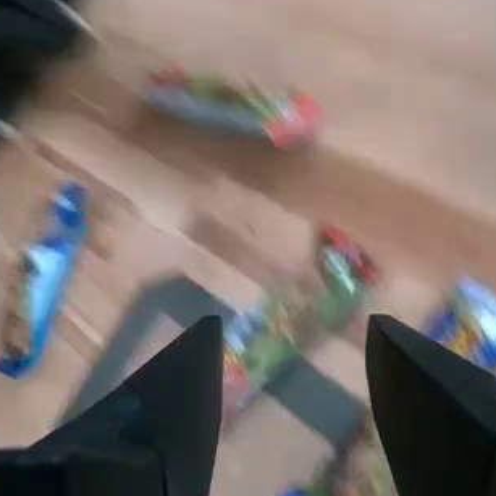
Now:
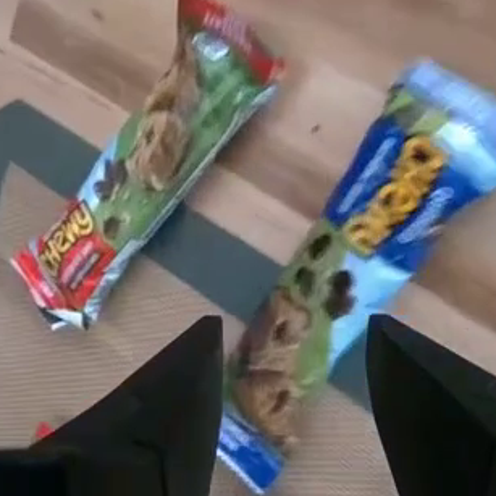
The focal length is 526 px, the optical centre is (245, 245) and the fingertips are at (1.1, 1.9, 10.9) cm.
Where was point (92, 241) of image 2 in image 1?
[235, 375]
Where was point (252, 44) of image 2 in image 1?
[362, 258]
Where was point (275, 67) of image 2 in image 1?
[374, 272]
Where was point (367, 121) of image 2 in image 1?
[428, 309]
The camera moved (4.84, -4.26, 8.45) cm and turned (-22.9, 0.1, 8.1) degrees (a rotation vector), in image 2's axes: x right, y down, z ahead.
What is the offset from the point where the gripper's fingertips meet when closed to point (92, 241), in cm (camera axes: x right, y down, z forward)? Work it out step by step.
In image 1: (235, 375)
Lens distortion: small
With the camera's turn undone = (235, 375) rotated by (22.9, -0.1, -8.1) degrees = (237, 162)
Disparity in x = 237 - 92 = 145 px
Pixels from centre = 237 - 245 = -8 px
Depth = (focal length · move right - pixels from centre · move ahead) / disparity = (526 · 4.84 - (-8) · 8.45) / 145 = (2545.84 - (-67.6)) / 145 = 2613.44 / 145 = 18.0 cm
Right of the camera = (x - centre x) · depth / focal length = (92 - 245) · 18.0 / 526 = -5.2 cm
Down from the camera = (y - centre y) · depth / focal length = (241 - 245) · 18.0 / 526 = -0.1 cm
Offset = (right, down, depth) - fingertips = (-5.2, -0.1, 18.0) - (1.1, 1.9, 10.9) = (-6.3, -2.0, 7.1) cm
Would closing now pinch that exact spot? no
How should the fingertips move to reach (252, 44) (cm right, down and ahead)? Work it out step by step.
In image 1: (362, 258)
Lens distortion: small
With the camera's turn undone = (362, 258) rotated by (22.9, -0.1, -8.1) degrees = (355, 20)
Disparity in x = 355 - 252 = 103 px
Pixels from centre = 355 - 245 = 110 px
Depth = (focal length · move right - pixels from centre · move ahead) / disparity = (526 · 4.84 - 110 · 8.45) / 103 = (2545.84 - 929.5) / 103 = 1616.34 / 103 = 15.7 cm
Right of the camera = (x - centre x) · depth / focal length = (252 - 245) · 15.7 / 526 = 0.2 cm
Down from the camera = (y - centre y) · depth / focal length = (44 - 245) · 15.7 / 526 = -6.0 cm
Offset = (right, down, depth) - fingertips = (0.2, -6.0, 15.7) - (1.1, 1.9, 10.9) = (-0.9, -7.9, 4.8) cm
Would closing now pinch that exact spot? no
